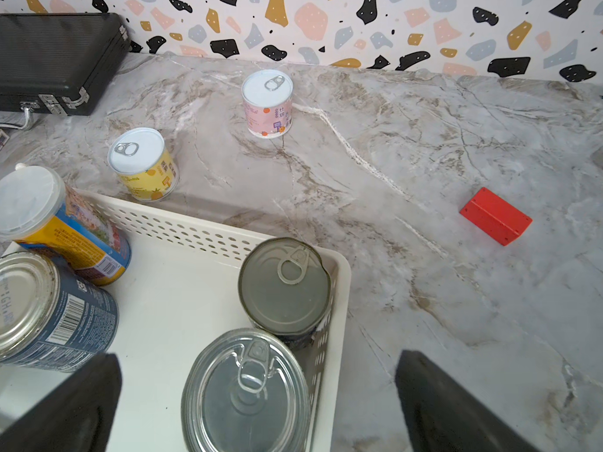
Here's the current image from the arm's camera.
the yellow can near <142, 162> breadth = 68 millimetres
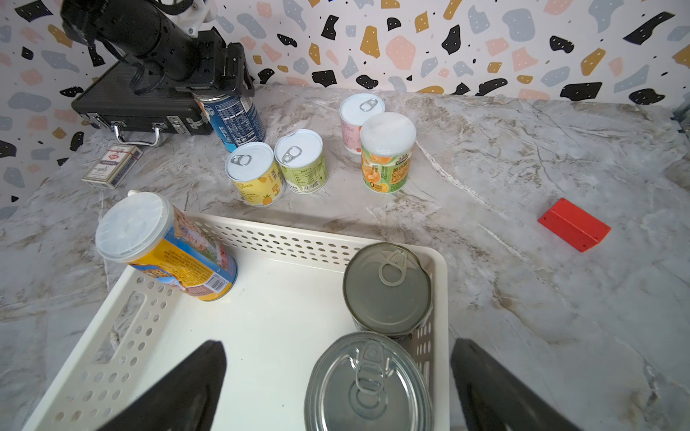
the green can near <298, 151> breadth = 66 millimetres
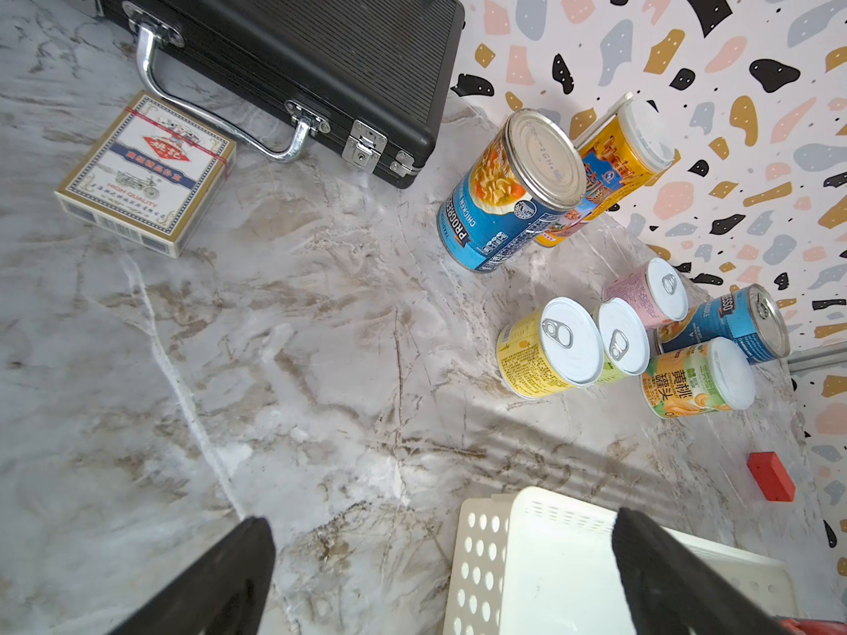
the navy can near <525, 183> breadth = 78 millimetres
